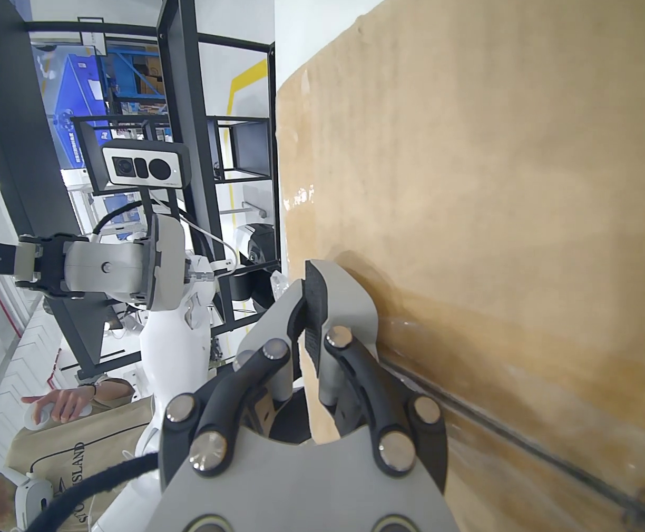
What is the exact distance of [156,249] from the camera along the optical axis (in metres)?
0.167

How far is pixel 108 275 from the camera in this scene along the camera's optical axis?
0.191 meters

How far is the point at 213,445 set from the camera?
55 mm

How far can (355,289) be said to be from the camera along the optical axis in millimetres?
100

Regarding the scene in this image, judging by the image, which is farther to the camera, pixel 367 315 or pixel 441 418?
pixel 367 315

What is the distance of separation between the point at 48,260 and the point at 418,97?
0.256 meters

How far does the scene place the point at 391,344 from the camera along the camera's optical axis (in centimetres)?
10.9

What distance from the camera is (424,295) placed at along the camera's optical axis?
94 millimetres

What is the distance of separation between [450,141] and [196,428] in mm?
109

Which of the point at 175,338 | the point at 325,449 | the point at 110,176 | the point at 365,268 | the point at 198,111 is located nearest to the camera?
the point at 325,449

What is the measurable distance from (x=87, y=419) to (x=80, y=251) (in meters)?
0.795

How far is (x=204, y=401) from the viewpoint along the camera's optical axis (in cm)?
7.1

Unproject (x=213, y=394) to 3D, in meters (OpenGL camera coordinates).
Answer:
(-0.031, -0.037, -0.070)

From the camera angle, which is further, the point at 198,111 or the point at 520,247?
the point at 198,111

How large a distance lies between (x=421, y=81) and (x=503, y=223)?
0.053 metres

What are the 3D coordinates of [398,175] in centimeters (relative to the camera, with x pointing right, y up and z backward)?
(2.8, 3.3, -9.5)

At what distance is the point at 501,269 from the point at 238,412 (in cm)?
8.3

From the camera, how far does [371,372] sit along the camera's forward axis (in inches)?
2.94

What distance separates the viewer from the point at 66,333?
517 mm

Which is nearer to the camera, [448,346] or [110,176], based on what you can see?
[448,346]

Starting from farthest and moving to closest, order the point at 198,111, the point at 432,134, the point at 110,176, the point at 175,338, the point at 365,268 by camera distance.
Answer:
the point at 198,111
the point at 175,338
the point at 110,176
the point at 365,268
the point at 432,134

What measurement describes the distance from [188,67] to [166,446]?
639 mm

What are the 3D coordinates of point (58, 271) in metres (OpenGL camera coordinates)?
(-0.201, -0.005, -0.178)
